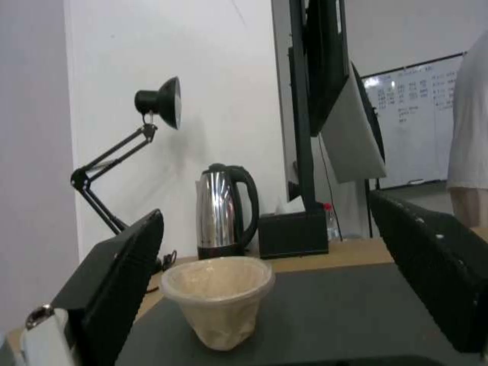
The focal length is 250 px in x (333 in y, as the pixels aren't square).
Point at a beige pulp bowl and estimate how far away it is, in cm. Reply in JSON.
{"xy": [218, 299], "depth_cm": 27.0}
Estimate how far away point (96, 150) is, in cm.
100.7
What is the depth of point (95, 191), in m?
1.007
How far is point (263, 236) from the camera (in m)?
0.738
